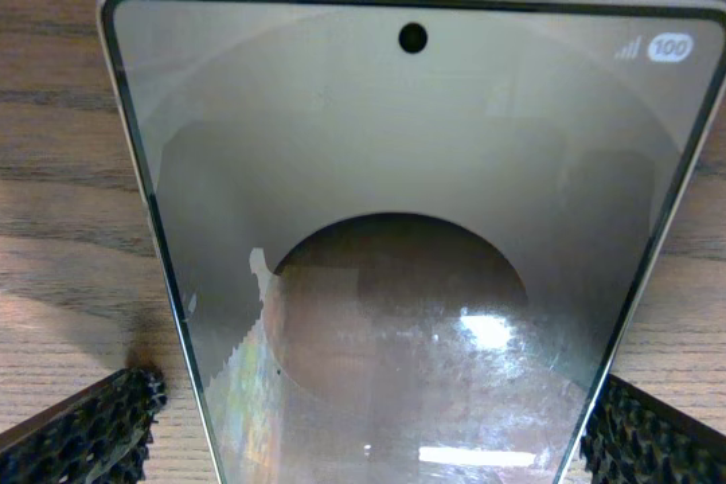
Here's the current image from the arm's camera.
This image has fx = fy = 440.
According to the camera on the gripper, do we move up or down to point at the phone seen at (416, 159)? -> Up.
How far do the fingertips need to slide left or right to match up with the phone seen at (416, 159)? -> Right by 0.6 centimetres.
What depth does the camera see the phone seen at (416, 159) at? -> 6.1 centimetres.
